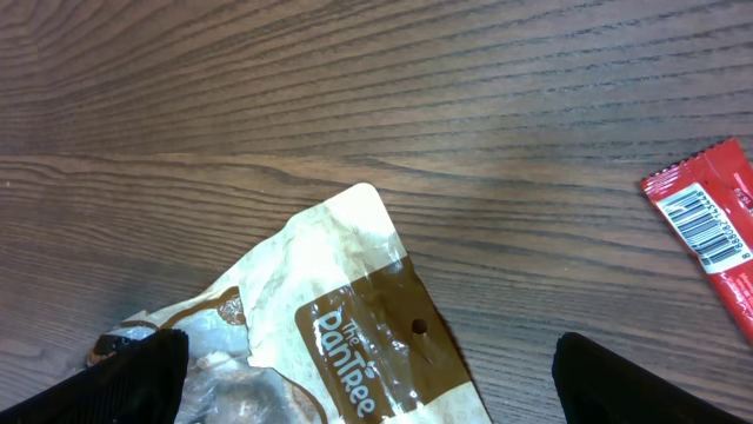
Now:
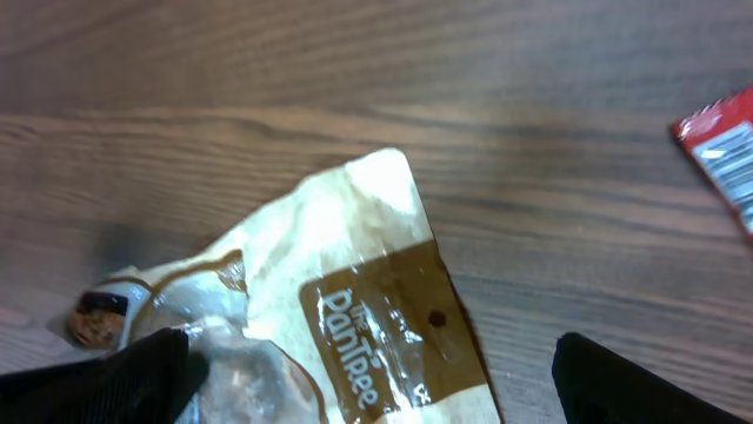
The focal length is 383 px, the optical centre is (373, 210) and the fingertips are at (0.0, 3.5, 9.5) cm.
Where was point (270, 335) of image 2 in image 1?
[272, 362]
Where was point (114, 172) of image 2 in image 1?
[137, 211]
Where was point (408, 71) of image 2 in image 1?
[414, 128]
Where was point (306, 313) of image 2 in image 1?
[303, 334]
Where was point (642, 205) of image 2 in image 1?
[619, 249]
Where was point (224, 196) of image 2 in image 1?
[242, 234]
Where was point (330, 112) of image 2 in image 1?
[343, 162]
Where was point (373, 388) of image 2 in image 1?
[369, 397]
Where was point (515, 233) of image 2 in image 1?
[510, 272]
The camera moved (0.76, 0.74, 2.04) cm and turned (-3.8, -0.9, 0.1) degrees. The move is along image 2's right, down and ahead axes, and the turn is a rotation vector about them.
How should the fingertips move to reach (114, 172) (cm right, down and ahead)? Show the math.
In image 1: (137, 211)
Lens distortion: small
Without the rotation = (137, 211) rotated by (3.8, 0.9, -0.1) degrees = (145, 186)
Parallax in x = 145 − 114 = 31 px
Pixels from centre = 145 − 373 = -228 px
Depth = (focal length × move right − pixels from centre × move ahead) ÷ parallax = (383 × 0.76 − (-228) × 2.04) ÷ 31 = (291.08 − (-465.12)) ÷ 31 = 756.2 ÷ 31 = 24.4 cm
Right of the camera ≈ -16.7 cm
Down from the camera ≈ -2.4 cm
From the fingertips = (right, down, depth) − fingertips = (-16.7, -2.4, 24.4) − (0.0, 3.5, 9.5) = (-16.7, -5.9, 14.9) cm
Between the fingers? no
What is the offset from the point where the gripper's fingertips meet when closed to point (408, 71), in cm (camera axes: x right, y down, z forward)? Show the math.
In image 1: (414, 128)
Lens distortion: small
Without the rotation = (414, 128) rotated by (3.8, 0.9, -0.1) degrees = (421, 101)
Parallax in y = 101 − 71 = 30 px
Pixels from centre = 101 − 210 = -109 px
Depth = (focal length × move down − pixels from centre × move ahead) ÷ parallax = (383 × 0.74 − (-109) × 2.04) ÷ 30 = (283.42 − (-222.36)) ÷ 30 = 505.78 ÷ 30 = 16.9 cm
Right of the camera = (x − centre x) × depth ÷ focal length = (408 − 373) × 16.9 ÷ 383 = 1.5 cm
Down from the camera = (y − centre y) × depth ÷ focal length = (71 − 210) × 16.9 ÷ 383 = -6.1 cm
From the fingertips = (right, down, depth) − fingertips = (1.5, -6.1, 16.9) − (0.0, 3.5, 9.5) = (1.5, -9.6, 7.4) cm
Between the fingers? no
